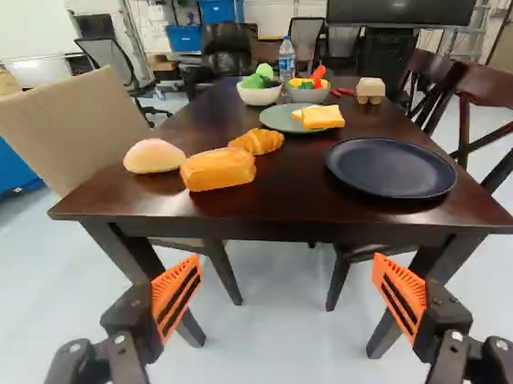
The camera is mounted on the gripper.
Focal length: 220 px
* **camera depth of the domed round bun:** 41.8cm
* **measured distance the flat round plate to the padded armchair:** 92.0cm
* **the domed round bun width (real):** 6.5cm
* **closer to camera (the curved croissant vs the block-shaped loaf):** The block-shaped loaf
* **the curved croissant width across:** 6.6cm
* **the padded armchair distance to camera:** 66.1cm
